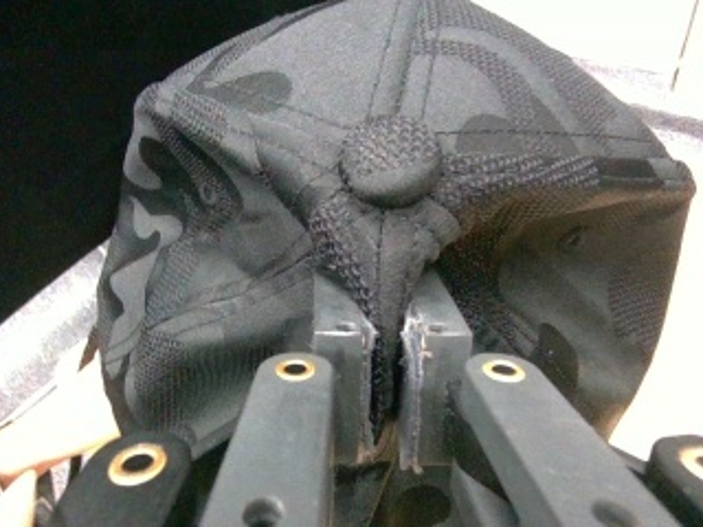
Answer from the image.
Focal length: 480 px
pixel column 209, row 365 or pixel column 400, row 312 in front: pixel column 400, row 312
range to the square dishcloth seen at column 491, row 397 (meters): Not found
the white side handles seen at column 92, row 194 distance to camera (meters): Not in frame
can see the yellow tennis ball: No
